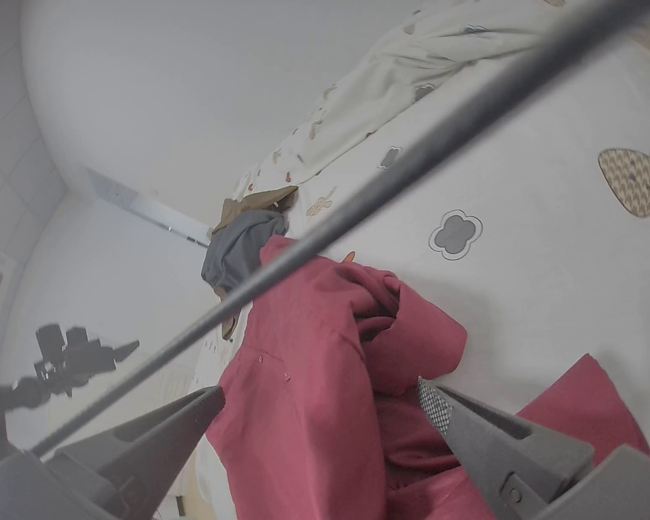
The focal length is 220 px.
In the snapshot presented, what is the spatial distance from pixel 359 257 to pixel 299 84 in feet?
3.077

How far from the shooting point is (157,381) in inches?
72.78

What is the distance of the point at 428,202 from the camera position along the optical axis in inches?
8.28

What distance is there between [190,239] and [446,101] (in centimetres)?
381.5

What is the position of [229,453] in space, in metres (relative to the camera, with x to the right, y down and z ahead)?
(-0.154, 0.306, 0.252)

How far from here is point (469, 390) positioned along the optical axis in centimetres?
10.6

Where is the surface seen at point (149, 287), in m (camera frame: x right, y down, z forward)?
(-2.358, 0.320, 2.413)

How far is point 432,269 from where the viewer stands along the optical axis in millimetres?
175

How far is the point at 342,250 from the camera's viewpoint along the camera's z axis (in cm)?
30.0

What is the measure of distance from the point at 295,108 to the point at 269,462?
3.904ft

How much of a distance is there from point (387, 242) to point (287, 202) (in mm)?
487

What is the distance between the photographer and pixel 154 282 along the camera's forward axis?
2.498m

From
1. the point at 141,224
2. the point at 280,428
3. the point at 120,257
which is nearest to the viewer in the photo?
the point at 280,428

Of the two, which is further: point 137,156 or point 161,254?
point 161,254

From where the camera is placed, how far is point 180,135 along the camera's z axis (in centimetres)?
115.0

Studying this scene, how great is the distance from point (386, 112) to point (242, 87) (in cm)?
87.3

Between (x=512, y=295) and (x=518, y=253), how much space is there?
0.099 feet

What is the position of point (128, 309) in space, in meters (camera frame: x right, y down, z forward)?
(-2.469, 0.559, 2.095)

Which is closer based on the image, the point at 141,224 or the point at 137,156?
the point at 137,156

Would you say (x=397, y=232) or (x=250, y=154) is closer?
(x=397, y=232)

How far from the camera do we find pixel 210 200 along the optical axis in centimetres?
170.4

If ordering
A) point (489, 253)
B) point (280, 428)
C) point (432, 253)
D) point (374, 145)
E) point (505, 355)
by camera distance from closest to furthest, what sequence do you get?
point (505, 355) → point (489, 253) → point (432, 253) → point (280, 428) → point (374, 145)

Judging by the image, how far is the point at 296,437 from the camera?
18.2cm
